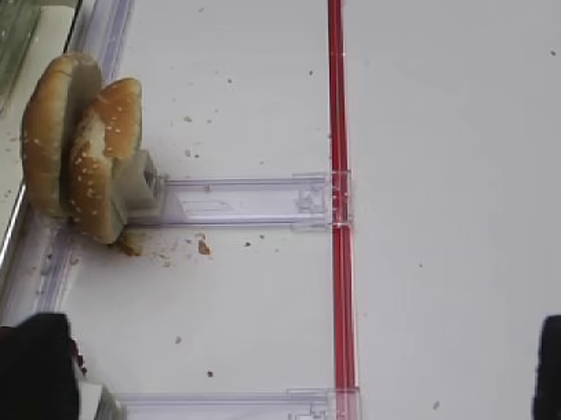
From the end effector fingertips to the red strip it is 24.8 centimetres.
